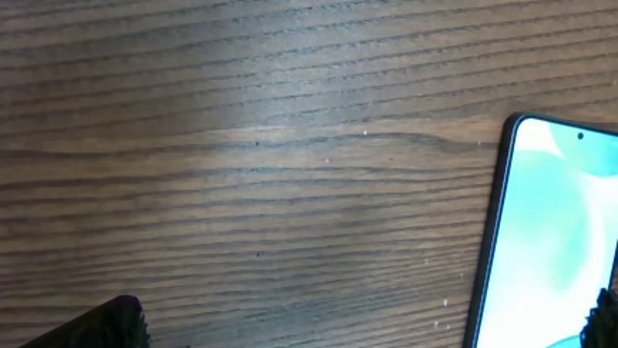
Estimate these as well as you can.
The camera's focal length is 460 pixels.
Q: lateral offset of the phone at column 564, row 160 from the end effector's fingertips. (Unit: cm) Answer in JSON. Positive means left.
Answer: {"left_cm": -9.0}
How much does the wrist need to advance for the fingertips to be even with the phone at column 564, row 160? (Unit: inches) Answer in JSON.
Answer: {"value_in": 4.9}
